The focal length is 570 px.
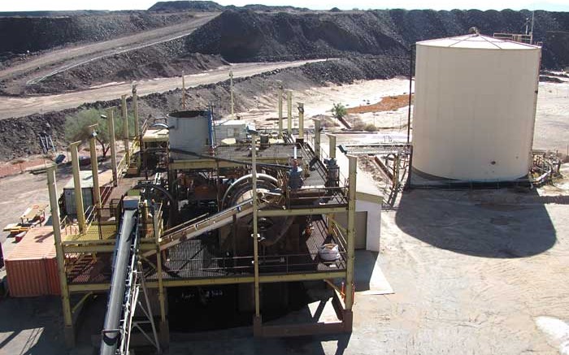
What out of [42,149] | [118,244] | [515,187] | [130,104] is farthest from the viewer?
[130,104]

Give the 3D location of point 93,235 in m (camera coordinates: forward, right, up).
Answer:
(20.61, -6.86, -2.11)

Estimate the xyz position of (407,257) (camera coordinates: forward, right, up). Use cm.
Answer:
(2856, 614, -401)

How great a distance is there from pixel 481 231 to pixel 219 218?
17.6 meters

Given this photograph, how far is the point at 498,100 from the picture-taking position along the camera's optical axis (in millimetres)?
38344

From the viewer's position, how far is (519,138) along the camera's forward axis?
39.4 meters

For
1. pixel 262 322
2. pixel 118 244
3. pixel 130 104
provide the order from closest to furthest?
pixel 118 244
pixel 262 322
pixel 130 104

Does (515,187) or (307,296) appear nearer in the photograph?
(307,296)

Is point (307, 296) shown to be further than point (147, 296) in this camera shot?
Yes

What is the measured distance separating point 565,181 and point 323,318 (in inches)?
1045

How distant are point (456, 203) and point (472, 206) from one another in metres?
1.06

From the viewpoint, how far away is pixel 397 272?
2688cm

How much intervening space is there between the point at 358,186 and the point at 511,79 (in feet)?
50.6

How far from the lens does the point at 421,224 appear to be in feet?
109

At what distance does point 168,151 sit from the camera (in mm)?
26203

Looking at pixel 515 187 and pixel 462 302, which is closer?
pixel 462 302

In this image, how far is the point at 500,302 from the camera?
23953 mm

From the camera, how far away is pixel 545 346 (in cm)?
2083

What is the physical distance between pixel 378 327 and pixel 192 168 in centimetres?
1063

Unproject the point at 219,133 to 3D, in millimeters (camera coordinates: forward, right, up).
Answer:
(30078, -3438, 2306)

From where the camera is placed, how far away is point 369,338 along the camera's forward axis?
840 inches

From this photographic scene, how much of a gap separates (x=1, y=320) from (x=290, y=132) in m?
16.8

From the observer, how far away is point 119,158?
49094 mm
